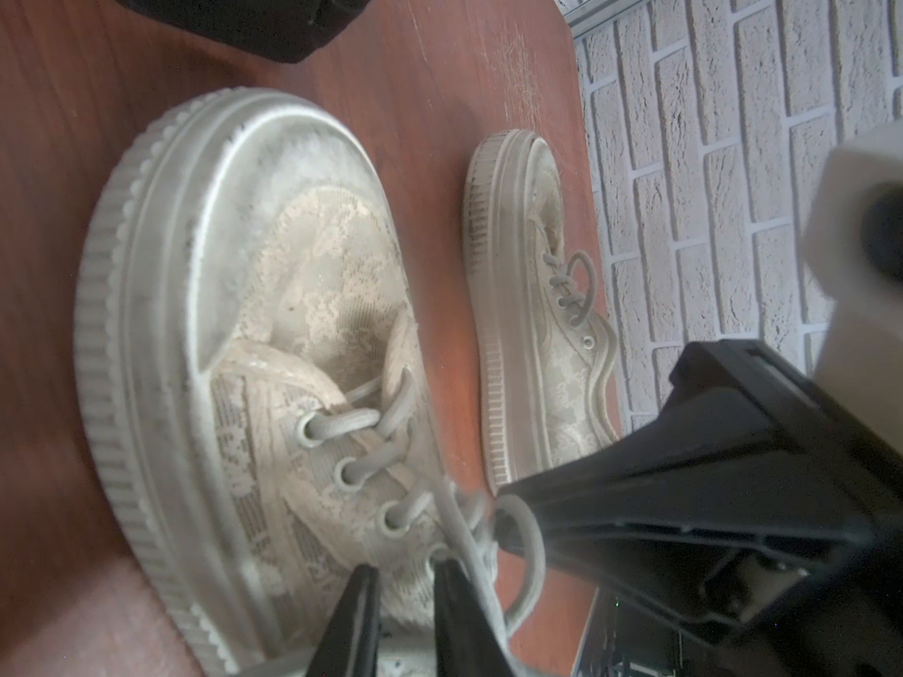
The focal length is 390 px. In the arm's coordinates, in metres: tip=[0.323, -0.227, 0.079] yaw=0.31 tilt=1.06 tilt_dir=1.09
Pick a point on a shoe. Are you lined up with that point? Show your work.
Shoe: at (256, 400)
Going straight down, the gripper lands at: (400, 571)
Gap right in the image: about -0.032 m
Gap up in the image: about 0.039 m
Image right, in the arm's axes = (cos(yaw), sin(yaw)) = (cos(0.31), sin(0.31)) = (0.952, 0.305)
Image up, in the arm's axes = (-sin(yaw), cos(yaw)) = (-0.305, 0.952)
Move = gap right * image right + gap up * image up = -0.032 * (0.952, 0.305) + 0.039 * (-0.305, 0.952) = (-0.042, 0.027) m
Goal = tip + move = (0.323, -0.227) + (-0.042, 0.027) = (0.281, -0.200) m
Distance to move = sqrt((-0.042)^2 + 0.027^2) = 0.050 m
Lined up (within 0.02 m)? 0.050 >= 0.02, so no
